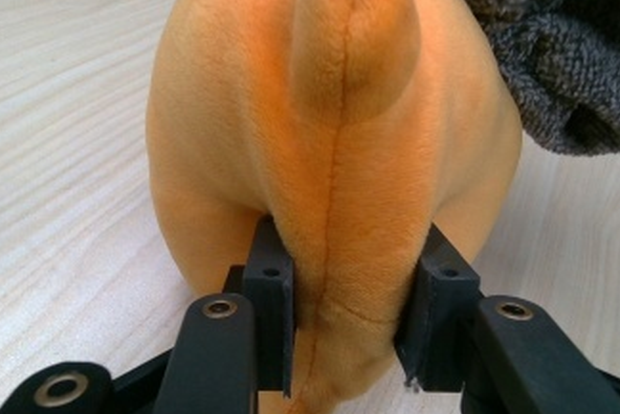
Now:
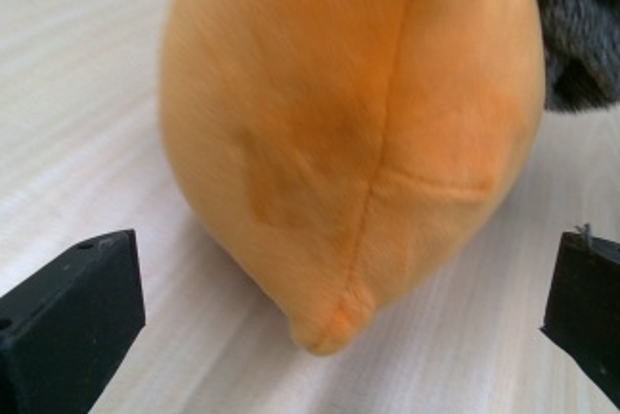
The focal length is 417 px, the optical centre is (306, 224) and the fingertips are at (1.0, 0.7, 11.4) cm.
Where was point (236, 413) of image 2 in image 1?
out of view
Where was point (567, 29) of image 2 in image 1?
[568, 76]
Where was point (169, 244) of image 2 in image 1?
[159, 297]
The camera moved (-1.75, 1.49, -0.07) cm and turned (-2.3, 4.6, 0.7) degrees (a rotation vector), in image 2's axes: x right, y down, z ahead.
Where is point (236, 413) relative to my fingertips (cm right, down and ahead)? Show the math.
In image 1: out of view, so can't triangulate
Depth by eye ~ 12.3 cm
Right of the camera = (x - centre x) * depth / focal length = (236 - 306) * 12.3 / 417 = -2.1 cm
Down from the camera = (y - centre y) * depth / focal length = (413 - 224) * 12.3 / 417 = 5.6 cm
Offset = (right, down, depth) - fingertips = (-2.1, 5.6, 12.3) - (1.0, 0.7, 11.4) = (-3.1, 4.9, 0.9) cm
Would closing now pinch that exact spot? no
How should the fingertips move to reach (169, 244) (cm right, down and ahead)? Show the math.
In image 1: (159, 297)
Lens distortion: small
With the camera's turn undone = (159, 297) rotated by (2.3, -4.6, -0.7) degrees = (122, 284)
Parallax in x = 122 - 169 = -47 px
Pixels from centre = 122 - 306 = -184 px
Depth = (focal length * move right - pixels from centre * move ahead) / parallax = (417 * (-1.75) - (-184) * (-0.07)) / (-47) = (-729.75 - 12.88) / (-47) = -742.63 / (-47) = 15.8 cm
Right of the camera = (x - centre x) * depth / focal length = (169 - 306) * 15.8 / 417 = -5.2 cm
Down from the camera = (y - centre y) * depth / focal length = (244 - 224) * 15.8 / 417 = 0.8 cm
Offset = (right, down, depth) - fingertips = (-5.2, 0.8, 15.8) - (1.0, 0.7, 11.4) = (-6.2, 0.1, 4.4) cm
Would closing now pinch that exact spot? no
